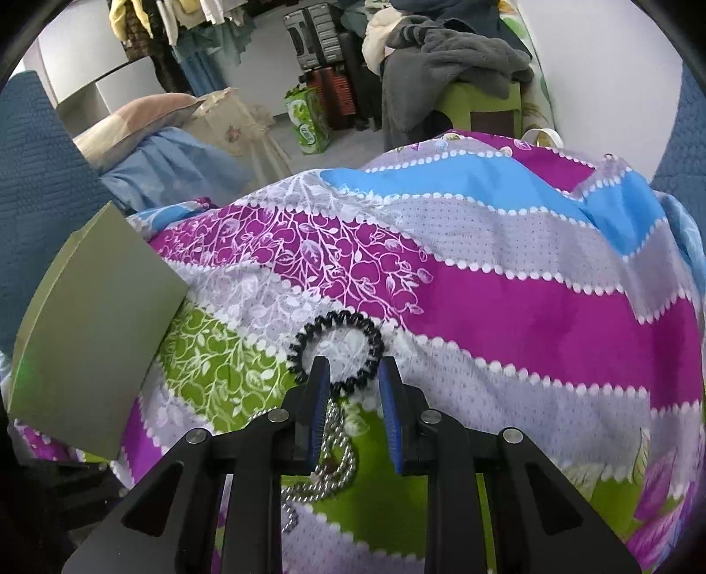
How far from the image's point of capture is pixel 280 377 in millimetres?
150

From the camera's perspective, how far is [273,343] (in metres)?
0.164

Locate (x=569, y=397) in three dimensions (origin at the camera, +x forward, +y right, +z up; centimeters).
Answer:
(10.3, 11.8, -5.6)

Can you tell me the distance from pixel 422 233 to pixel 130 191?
503 millimetres

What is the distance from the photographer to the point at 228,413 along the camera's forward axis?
0.463 feet

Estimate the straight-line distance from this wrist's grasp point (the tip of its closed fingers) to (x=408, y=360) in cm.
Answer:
3.2

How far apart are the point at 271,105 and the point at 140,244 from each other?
7.758 feet

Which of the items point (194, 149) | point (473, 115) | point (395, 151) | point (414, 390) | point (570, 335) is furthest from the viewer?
point (194, 149)

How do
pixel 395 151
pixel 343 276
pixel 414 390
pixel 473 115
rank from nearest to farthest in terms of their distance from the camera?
1. pixel 414 390
2. pixel 343 276
3. pixel 395 151
4. pixel 473 115

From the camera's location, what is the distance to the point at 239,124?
24.09 inches

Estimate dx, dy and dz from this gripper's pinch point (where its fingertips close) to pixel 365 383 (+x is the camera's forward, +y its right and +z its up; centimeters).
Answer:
(0.9, 0.6, -1.0)

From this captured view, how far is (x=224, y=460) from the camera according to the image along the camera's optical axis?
0.061 meters

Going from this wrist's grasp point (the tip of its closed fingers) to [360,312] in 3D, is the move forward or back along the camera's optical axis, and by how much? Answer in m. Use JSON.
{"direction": "forward", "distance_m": 0.035}

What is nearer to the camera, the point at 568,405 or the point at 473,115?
the point at 568,405

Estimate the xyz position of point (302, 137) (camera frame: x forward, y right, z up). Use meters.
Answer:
(1.211, -0.249, 0.805)

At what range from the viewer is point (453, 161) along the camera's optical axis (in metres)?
0.207

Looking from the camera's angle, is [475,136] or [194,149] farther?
[194,149]

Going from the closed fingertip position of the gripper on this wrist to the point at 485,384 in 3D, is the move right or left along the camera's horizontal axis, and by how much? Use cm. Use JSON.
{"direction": "right", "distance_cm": 6.7}

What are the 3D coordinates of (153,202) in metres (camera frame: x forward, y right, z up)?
(0.390, -0.373, 0.174)

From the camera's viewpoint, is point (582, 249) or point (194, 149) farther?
point (194, 149)

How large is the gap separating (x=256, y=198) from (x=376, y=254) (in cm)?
12.5

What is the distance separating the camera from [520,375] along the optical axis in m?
0.118

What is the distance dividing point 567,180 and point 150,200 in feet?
2.031

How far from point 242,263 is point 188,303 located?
0.061 metres

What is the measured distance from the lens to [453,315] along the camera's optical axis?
147 mm

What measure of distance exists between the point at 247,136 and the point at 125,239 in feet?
2.185

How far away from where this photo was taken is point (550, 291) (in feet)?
0.443
